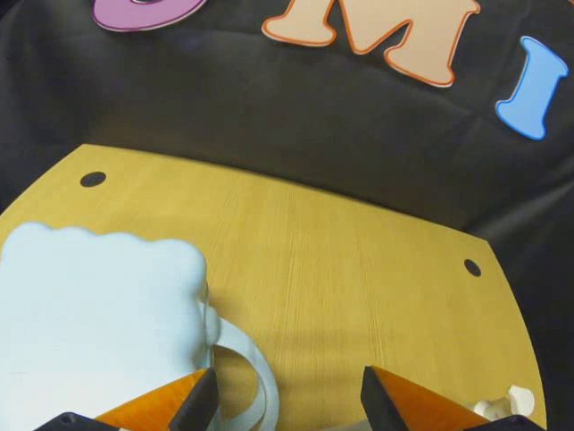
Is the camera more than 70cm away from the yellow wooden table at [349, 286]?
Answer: No
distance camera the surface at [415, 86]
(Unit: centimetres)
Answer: That's 45.6cm.
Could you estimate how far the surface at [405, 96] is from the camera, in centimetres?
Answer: Approximately 47.6cm.
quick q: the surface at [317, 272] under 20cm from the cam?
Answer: No
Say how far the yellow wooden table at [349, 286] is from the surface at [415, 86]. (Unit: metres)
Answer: It comes to 0.457m.
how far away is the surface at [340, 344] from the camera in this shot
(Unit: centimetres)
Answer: It's 39.8cm away.
